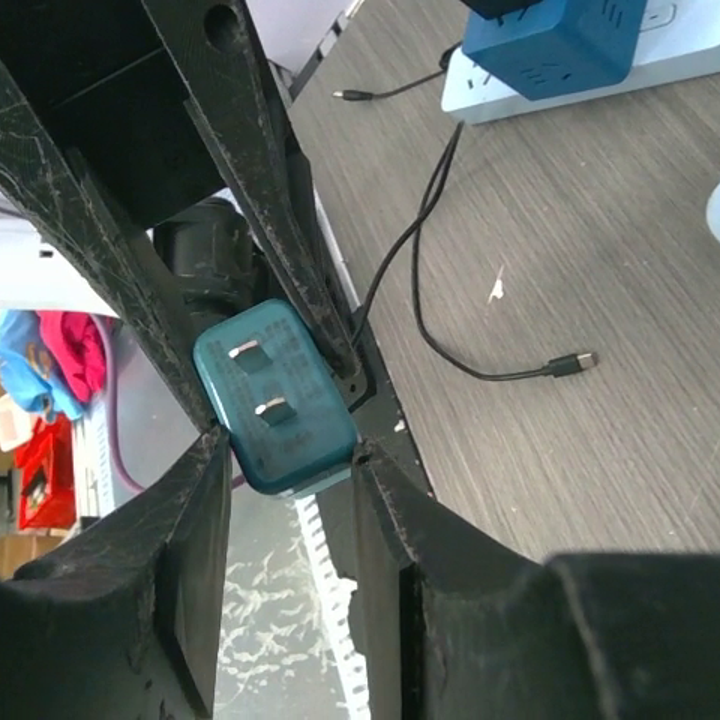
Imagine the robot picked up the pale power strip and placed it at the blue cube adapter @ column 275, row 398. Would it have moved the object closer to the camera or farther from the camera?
closer

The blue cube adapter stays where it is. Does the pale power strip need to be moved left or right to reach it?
left

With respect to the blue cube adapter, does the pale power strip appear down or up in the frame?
up

